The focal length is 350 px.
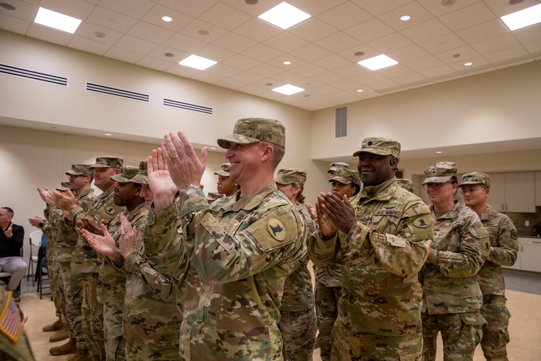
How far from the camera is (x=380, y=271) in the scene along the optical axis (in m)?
1.93

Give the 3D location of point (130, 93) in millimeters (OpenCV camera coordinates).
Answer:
(-2876, -1784, 7168)

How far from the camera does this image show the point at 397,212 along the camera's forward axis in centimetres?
198

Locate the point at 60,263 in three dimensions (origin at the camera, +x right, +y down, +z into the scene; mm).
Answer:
(-2372, 936, 3959)

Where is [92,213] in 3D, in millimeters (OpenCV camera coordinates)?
(-1728, 321, 3402)

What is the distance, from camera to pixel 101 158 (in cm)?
375

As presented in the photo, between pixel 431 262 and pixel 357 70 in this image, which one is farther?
pixel 357 70

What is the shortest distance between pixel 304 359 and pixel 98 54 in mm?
6665

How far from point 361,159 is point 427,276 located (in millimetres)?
1249

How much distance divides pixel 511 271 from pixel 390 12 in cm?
700

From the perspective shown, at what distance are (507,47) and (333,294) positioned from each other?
564 centimetres

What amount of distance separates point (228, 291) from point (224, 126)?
24.6ft

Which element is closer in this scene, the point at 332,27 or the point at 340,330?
the point at 340,330

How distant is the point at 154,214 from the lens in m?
1.41

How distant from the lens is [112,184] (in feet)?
12.4

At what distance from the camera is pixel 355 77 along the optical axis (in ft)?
25.2

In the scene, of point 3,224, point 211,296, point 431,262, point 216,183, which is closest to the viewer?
point 211,296

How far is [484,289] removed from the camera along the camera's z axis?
3207 millimetres

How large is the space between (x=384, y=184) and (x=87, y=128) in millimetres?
6187

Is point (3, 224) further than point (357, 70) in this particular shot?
No

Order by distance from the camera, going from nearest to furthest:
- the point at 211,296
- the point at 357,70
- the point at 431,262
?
1. the point at 211,296
2. the point at 431,262
3. the point at 357,70

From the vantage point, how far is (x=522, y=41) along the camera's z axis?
5.84 meters

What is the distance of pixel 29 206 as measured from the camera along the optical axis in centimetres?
692
